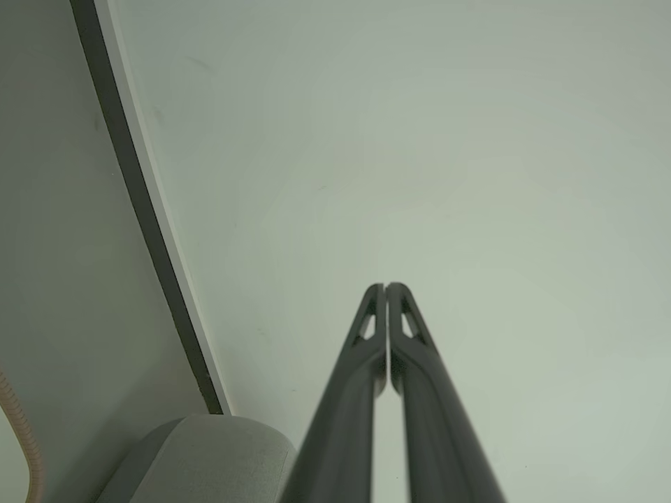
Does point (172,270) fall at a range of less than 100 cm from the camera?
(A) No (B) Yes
B
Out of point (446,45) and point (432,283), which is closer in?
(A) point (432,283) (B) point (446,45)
B
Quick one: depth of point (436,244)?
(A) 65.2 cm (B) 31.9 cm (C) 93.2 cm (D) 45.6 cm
A
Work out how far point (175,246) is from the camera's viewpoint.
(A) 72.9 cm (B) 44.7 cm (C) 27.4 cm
A
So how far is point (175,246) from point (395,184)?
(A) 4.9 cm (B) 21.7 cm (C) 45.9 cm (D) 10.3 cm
C
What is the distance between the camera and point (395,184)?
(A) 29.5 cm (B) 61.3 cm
B
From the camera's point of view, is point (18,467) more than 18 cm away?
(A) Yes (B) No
A
